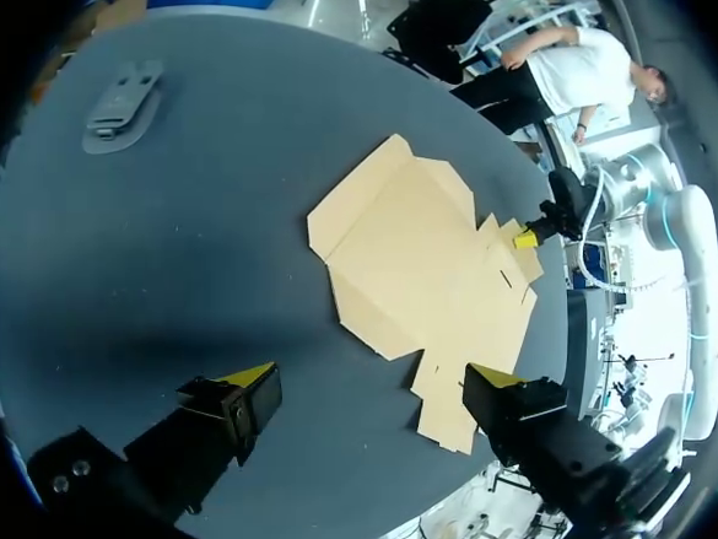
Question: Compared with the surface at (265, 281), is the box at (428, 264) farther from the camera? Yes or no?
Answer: yes

